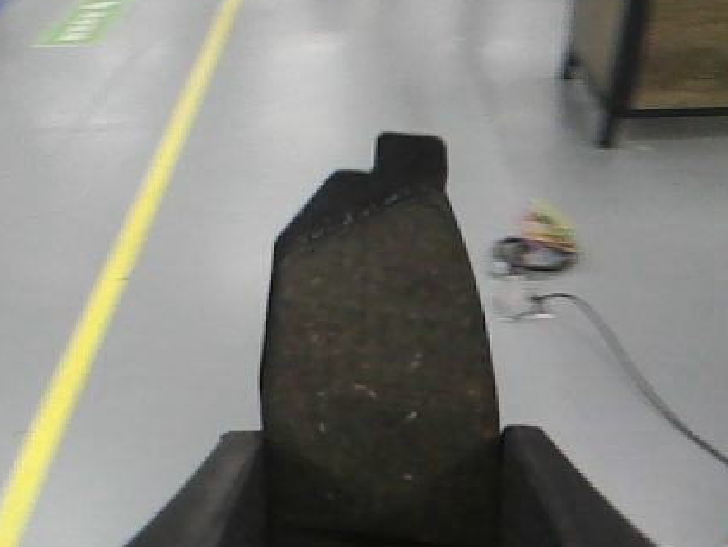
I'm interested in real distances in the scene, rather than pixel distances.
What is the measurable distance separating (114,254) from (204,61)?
1.43m

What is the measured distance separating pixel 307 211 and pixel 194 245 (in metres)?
2.07

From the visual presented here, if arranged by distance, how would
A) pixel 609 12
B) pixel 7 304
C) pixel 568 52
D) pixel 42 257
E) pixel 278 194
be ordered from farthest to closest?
pixel 568 52
pixel 609 12
pixel 278 194
pixel 42 257
pixel 7 304

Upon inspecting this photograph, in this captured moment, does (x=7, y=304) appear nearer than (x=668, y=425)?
No

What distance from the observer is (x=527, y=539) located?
10.4 centimetres

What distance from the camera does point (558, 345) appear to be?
1.81m

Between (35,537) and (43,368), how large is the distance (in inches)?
17.71

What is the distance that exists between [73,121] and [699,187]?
1977 millimetres

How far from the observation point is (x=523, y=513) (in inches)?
4.20

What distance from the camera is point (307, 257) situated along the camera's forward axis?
0.430ft

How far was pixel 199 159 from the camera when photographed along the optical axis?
8.511ft

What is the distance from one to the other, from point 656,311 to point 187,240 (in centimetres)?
115.4

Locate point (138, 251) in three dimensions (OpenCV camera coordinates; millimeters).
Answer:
(-562, -56, 2149)

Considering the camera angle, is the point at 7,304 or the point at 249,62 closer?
the point at 7,304

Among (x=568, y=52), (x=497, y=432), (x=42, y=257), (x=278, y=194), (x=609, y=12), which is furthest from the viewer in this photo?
(x=568, y=52)

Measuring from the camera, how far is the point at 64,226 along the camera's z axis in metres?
2.26

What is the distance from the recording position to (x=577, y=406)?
1651 millimetres

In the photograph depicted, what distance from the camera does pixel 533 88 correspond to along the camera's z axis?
3.04 metres

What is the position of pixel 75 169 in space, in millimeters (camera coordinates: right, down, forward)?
(-850, -305, 2544)

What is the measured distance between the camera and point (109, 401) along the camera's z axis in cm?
167.2

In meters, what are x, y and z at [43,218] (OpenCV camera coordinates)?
(-0.852, -0.147, 2.305)

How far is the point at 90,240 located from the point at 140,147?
0.57 m

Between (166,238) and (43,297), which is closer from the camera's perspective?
(43,297)
